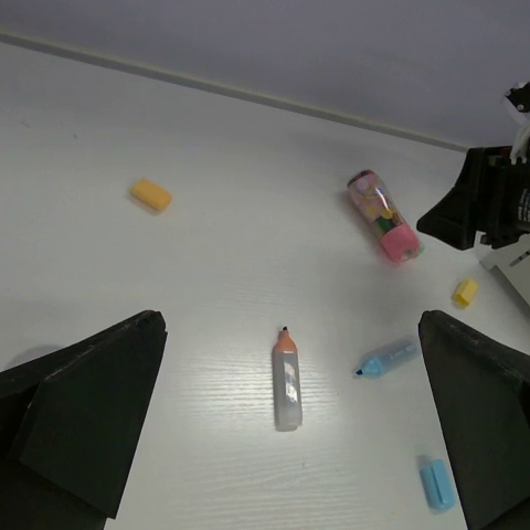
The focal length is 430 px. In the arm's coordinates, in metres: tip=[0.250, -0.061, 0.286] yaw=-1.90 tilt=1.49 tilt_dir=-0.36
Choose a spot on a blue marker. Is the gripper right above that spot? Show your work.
Blue marker: at (399, 352)
Spot straight below the gripper: (189, 463)
Offset right in the picture ≈ 0.214 m
Offset up in the picture ≈ 0.127 m
Picture right, in the arm's axes = (cos(yaw), sin(yaw)) = (cos(-1.90), sin(-1.90)) = (-0.323, -0.946)
Picture up, in the arm's axes = (-sin(yaw), cos(yaw)) = (0.946, -0.323)
Move = offset right × picture right + offset up × picture up = 0.214 × (-0.323, -0.946) + 0.127 × (0.946, -0.323) = (0.051, -0.243) m
Target = tip + move = (0.250, -0.061) + (0.051, -0.243) = (0.301, -0.304) m
Length of the move = √(0.051² + (-0.243)²) = 0.248 m
Lined up (within 0.02 m)? 0.248 ≥ 0.02, so no
